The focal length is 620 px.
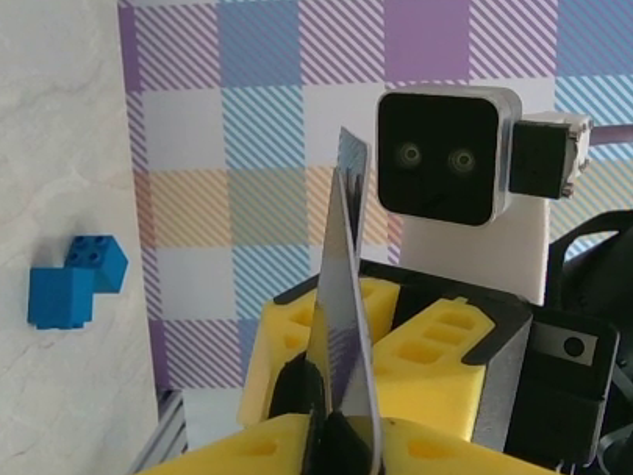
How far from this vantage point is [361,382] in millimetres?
77

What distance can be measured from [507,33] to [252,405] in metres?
0.578

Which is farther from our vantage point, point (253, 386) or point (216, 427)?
point (216, 427)

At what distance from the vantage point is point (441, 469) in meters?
0.072

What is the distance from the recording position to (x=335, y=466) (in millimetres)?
79

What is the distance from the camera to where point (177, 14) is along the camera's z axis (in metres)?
0.648

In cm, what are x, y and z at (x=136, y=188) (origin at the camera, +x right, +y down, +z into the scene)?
(-20.2, -5.6, 69.8)

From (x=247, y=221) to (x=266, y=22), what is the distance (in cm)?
21.7

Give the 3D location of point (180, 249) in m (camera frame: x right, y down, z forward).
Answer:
(-0.156, 0.013, 0.712)

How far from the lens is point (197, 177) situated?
689mm

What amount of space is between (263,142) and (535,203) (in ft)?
1.667

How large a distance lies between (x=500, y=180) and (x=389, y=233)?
0.501m

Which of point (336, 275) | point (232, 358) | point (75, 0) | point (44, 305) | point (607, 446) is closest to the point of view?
point (336, 275)

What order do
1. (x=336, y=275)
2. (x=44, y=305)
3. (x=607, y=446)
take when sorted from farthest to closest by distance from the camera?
(x=44, y=305) → (x=607, y=446) → (x=336, y=275)

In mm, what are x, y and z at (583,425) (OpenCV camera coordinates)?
(77, 54, 175)

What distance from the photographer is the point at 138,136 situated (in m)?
0.682

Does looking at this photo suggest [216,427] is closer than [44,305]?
No

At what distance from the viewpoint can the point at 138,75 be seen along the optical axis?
66.6 centimetres

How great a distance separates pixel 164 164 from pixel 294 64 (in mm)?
182

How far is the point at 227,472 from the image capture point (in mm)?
72

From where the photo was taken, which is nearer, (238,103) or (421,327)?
(421,327)

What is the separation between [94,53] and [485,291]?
18.10 inches

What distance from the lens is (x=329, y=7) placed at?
633 mm
